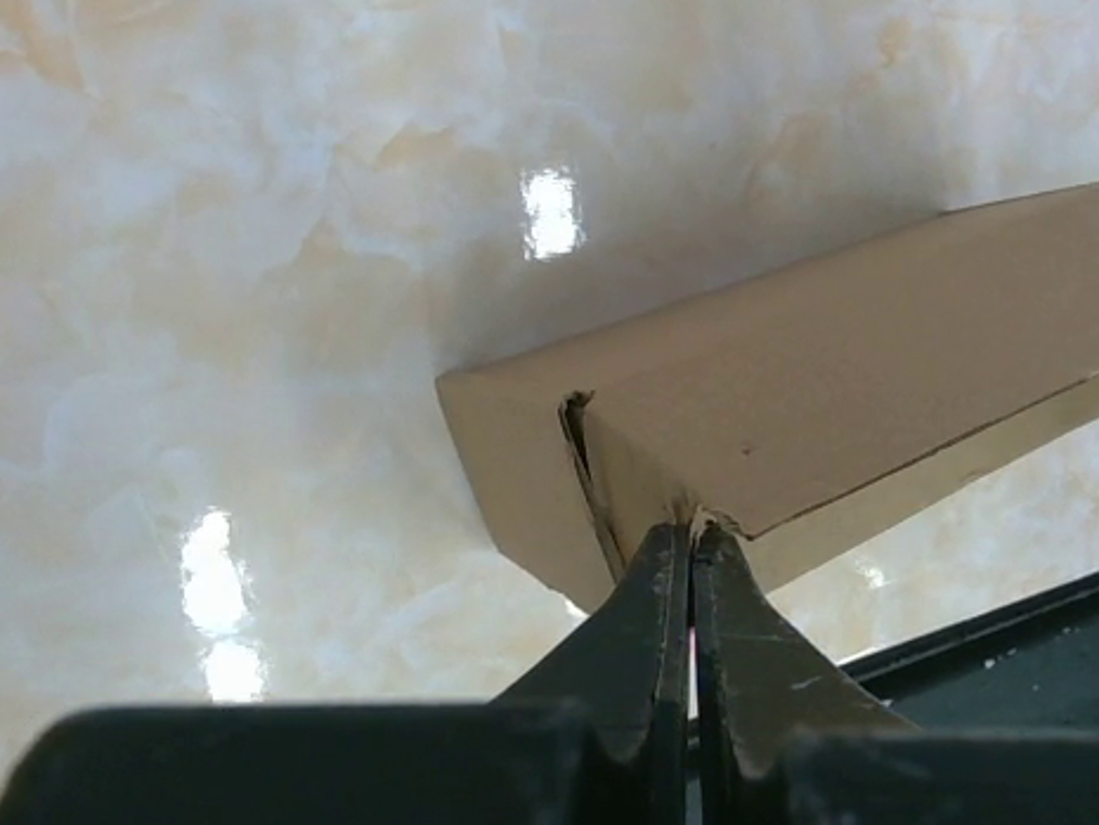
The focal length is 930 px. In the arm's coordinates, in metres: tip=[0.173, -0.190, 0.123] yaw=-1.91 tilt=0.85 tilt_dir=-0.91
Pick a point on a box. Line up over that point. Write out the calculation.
Box: pixel (804, 403)
Spot straight below the gripper: (477, 435)
Error right in the picture ≈ 0.020 m
Error up in the picture ≈ 0.023 m
Picture right, in the arm's axes = (cos(yaw), sin(yaw)) = (cos(-1.91), sin(-1.91)) = (-0.333, -0.943)
Picture up, in the arm's axes = (-sin(yaw), cos(yaw)) = (0.943, -0.333)
Move = error right · picture right + error up · picture up = 0.020 · (-0.333, -0.943) + 0.023 · (0.943, -0.333) = (0.015, -0.027) m
Target = tip + move = (0.173, -0.190) + (0.015, -0.027) = (0.188, -0.217) m
Distance to move = √(0.015² + (-0.027)²) = 0.031 m
Lined up before the move (within 0.02 m)? 0.031 ≥ 0.02, so no
